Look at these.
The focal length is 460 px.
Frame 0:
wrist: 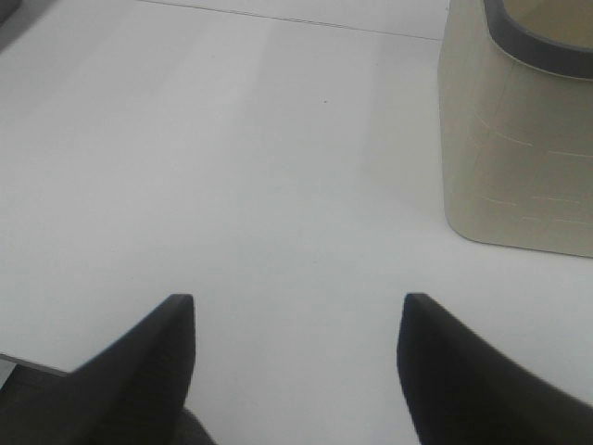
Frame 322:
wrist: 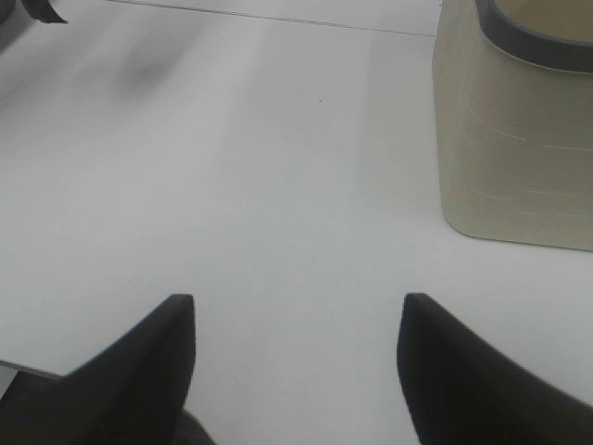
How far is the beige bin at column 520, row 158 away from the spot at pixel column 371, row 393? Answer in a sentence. The beige bin at column 520, row 158 and the spot at pixel column 371, row 393 sit about 20.9 cm from each other.
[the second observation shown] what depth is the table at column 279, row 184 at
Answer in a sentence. The table at column 279, row 184 sits 48.7 cm from the camera.
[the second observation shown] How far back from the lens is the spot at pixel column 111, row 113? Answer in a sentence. The depth of the spot at pixel column 111, row 113 is 56.1 cm.
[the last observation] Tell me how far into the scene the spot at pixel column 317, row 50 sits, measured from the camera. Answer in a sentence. From where the picture was taken, the spot at pixel column 317, row 50 is about 64.8 cm away.
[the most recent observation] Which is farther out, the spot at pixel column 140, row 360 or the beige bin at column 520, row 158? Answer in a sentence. Between the spot at pixel column 140, row 360 and the beige bin at column 520, row 158, the one lying at greater depth is the beige bin at column 520, row 158.
